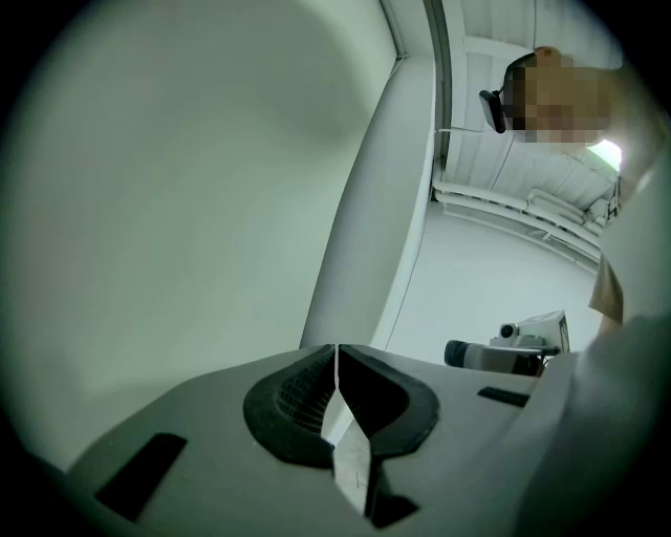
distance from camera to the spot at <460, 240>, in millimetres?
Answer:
1494 mm
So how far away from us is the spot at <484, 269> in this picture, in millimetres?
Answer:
1330 mm
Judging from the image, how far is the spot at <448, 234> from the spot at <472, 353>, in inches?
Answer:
75.9 in
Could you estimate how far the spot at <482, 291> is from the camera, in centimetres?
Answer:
129.2 cm
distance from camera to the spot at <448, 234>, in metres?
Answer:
1.563 m
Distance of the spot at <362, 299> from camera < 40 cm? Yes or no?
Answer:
Yes
